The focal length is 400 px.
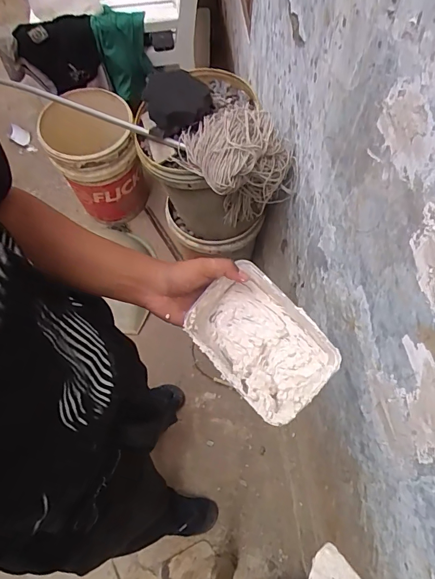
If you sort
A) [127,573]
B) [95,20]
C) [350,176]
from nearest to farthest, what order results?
1. [350,176]
2. [127,573]
3. [95,20]

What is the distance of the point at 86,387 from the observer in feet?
1.342

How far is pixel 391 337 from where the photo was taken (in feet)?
1.793

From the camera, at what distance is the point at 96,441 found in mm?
397

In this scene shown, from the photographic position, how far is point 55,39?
4.876 feet

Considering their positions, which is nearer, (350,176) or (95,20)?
(350,176)

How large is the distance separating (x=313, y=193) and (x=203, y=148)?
0.840 ft

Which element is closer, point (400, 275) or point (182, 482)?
point (400, 275)

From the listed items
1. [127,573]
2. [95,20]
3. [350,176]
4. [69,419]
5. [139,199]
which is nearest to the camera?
[69,419]

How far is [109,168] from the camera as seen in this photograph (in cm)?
140.9

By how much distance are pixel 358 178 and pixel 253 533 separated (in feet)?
3.787

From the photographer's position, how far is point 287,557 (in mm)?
1228

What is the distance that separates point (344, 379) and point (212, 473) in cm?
77.5

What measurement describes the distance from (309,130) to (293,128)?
0.367 feet

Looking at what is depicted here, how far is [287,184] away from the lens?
979 millimetres

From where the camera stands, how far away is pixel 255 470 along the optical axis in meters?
1.342

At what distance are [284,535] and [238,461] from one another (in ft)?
0.835

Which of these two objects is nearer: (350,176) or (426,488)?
(426,488)

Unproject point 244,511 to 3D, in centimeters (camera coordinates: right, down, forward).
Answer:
(8.6, 71.5, 130.2)

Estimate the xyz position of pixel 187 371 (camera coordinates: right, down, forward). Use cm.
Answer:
(-11.2, 30.1, 148.2)

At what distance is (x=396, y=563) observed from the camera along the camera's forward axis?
605mm

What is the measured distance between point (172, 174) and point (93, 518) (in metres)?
0.717

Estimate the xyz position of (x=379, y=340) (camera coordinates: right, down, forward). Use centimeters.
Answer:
(23.6, 7.5, 58.9)
